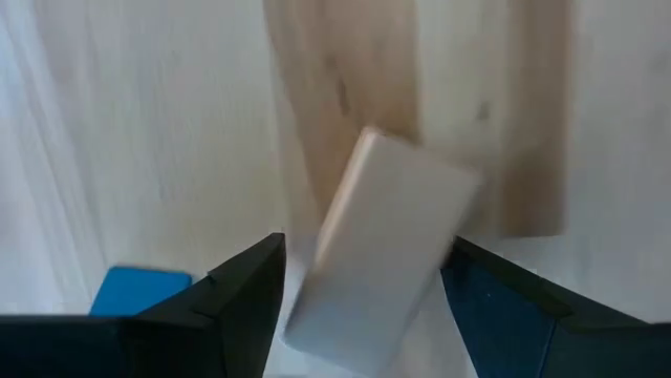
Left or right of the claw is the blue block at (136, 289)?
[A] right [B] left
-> B
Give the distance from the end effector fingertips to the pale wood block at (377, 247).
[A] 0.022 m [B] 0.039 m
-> A
